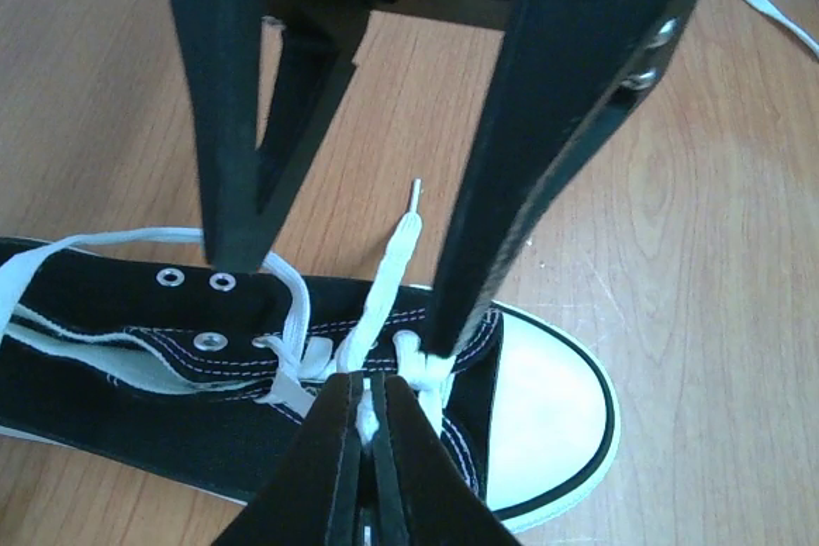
Figure out the distance from the fingertips to the metal eyelet at x=169, y=277. In inches, please.
4.5 inches.
Figure out the distance from the fingertips to the shoe. In inches, please.
3.0 inches.
